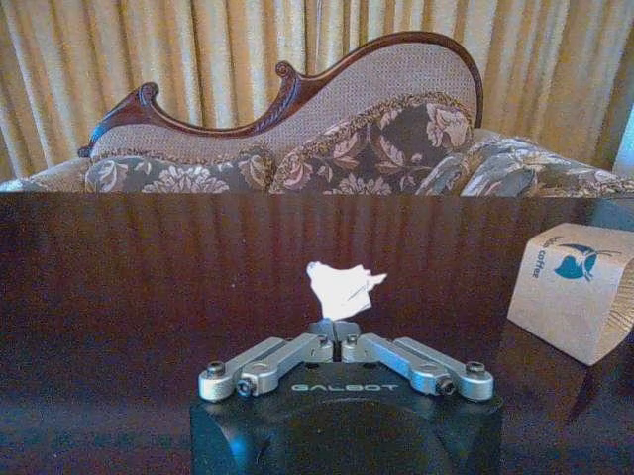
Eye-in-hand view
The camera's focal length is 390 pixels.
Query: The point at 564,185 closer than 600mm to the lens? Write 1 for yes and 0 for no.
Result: 0
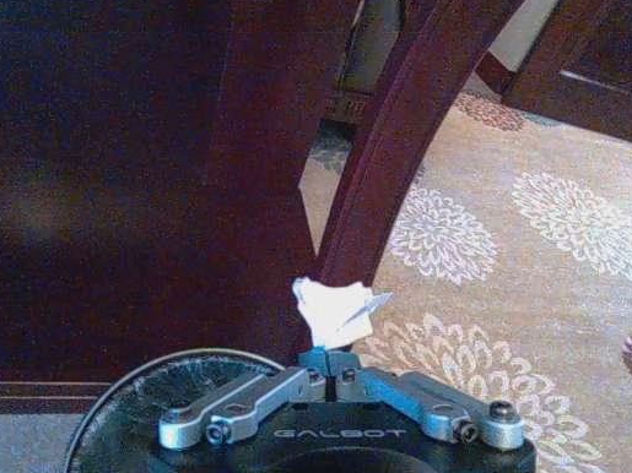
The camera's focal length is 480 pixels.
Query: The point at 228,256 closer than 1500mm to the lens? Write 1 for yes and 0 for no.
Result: 1
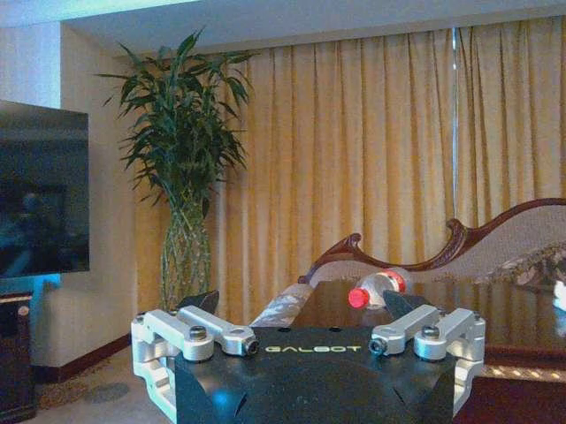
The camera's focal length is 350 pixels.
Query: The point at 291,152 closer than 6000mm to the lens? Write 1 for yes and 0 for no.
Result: 1
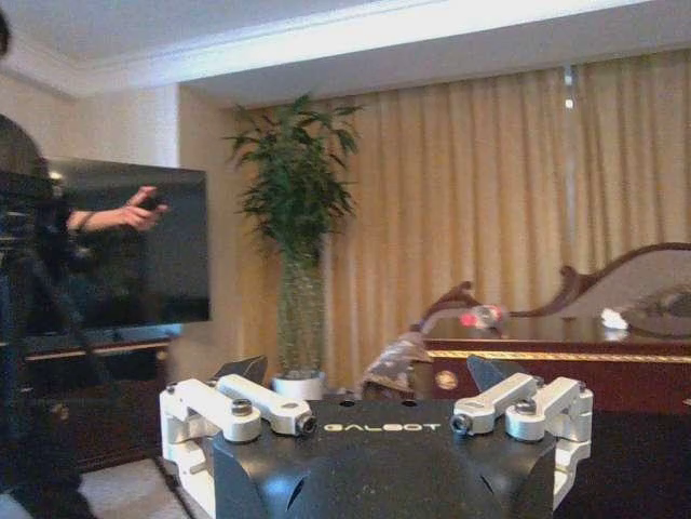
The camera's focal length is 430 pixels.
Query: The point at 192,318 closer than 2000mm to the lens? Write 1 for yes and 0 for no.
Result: 0
